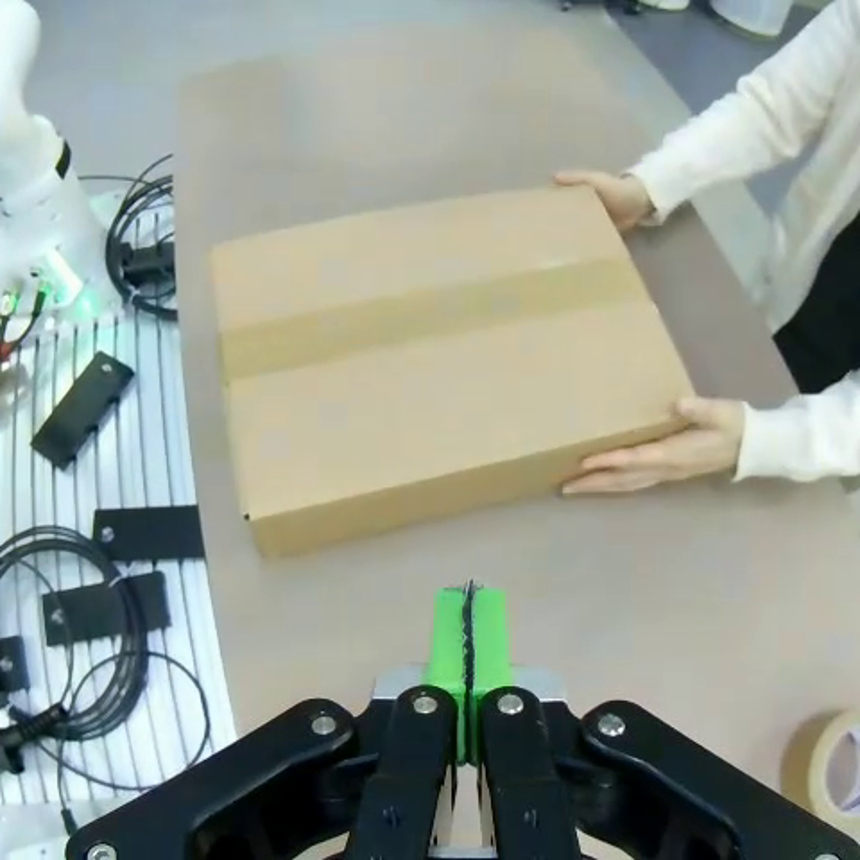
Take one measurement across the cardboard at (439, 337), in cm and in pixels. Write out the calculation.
Real span ≈ 26.0 cm
Opposite edges: (408, 207), (480, 505)
Span in pixels = √((480 - 408)² + (505 - 207)²) = 307 px
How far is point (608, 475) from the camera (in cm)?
50.7
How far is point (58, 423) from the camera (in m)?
0.694
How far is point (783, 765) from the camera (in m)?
0.453
